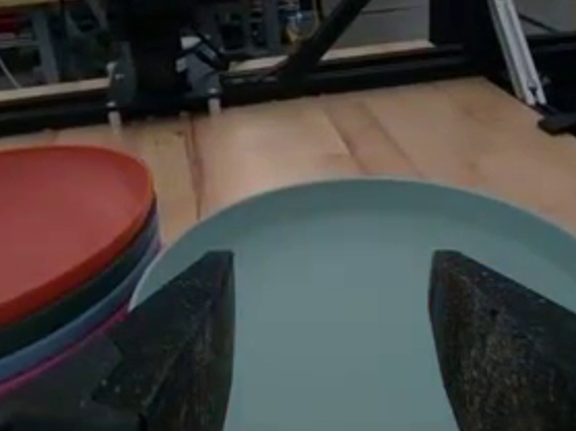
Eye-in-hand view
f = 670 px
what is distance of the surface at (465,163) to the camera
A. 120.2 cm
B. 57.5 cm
B
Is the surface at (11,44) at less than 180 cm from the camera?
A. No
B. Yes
A
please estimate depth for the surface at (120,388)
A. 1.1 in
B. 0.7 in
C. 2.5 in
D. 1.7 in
C
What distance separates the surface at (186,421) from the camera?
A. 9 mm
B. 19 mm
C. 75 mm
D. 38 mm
C
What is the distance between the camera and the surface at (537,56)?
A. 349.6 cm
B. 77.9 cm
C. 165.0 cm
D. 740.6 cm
B
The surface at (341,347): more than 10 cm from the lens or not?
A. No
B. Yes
B
